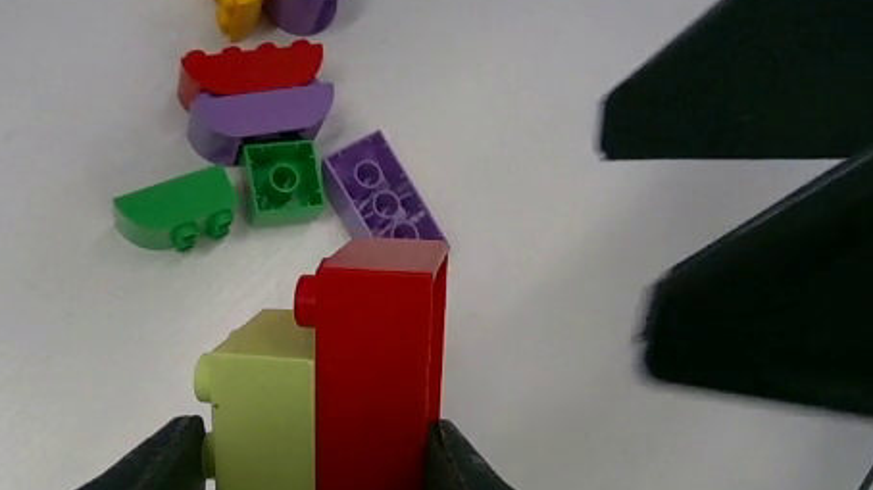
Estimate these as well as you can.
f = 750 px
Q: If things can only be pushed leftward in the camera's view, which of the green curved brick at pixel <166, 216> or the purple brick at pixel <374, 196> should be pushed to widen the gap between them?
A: The green curved brick
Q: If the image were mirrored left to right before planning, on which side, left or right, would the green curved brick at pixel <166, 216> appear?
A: Right
